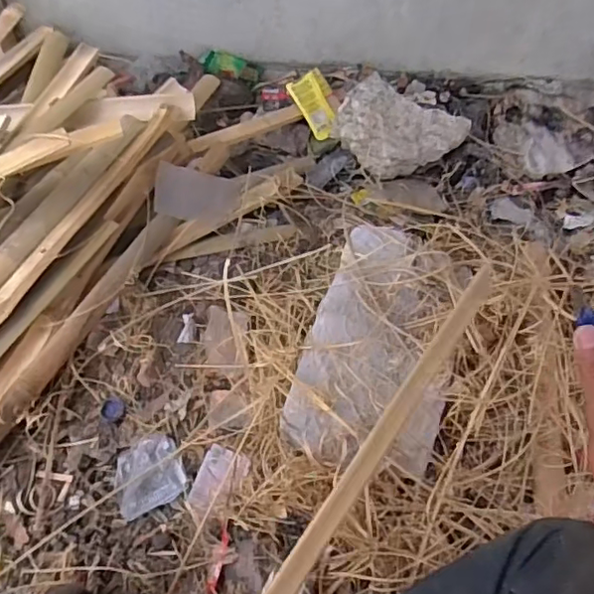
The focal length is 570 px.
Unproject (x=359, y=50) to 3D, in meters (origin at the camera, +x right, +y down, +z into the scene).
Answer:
(0.121, -0.479, 1.119)

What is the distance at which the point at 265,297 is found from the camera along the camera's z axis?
87.1 cm

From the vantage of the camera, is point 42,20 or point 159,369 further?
point 42,20

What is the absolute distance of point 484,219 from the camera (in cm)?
103.4

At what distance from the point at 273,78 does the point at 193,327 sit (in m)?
0.584

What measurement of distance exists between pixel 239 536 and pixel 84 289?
40.0cm

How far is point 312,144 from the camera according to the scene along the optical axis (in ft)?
3.637

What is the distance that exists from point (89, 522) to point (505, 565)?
0.485 m

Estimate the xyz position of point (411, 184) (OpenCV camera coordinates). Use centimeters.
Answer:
(21.2, -20.8, 105.9)

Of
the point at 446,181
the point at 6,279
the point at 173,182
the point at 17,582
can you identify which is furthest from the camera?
the point at 446,181

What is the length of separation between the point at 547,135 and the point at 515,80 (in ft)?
0.453

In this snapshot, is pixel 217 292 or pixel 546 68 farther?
pixel 546 68

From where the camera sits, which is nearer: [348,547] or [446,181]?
[348,547]

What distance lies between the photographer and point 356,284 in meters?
0.806

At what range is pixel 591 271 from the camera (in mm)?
949

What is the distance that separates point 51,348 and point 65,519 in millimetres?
217

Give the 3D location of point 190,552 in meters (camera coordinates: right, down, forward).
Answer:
(-0.129, 0.308, 0.679)

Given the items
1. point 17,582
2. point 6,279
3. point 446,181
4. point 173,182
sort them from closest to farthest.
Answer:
1. point 17,582
2. point 6,279
3. point 173,182
4. point 446,181

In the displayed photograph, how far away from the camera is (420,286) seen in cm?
78.8

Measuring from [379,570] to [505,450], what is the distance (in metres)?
0.222

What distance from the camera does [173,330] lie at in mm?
863

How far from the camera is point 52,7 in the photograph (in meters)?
1.043

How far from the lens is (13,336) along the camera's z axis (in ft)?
2.426
